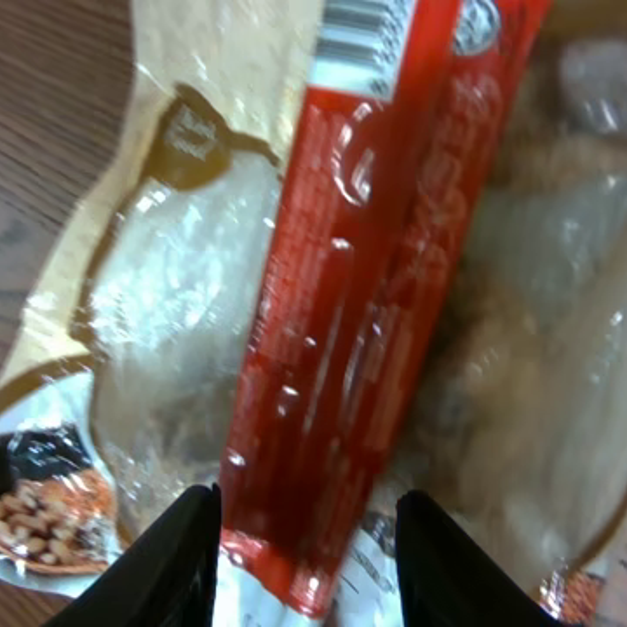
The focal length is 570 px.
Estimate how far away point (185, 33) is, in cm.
11.1
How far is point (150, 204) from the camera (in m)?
0.12
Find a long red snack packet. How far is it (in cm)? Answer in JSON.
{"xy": [373, 211], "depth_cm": 8.1}
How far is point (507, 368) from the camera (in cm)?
9.2
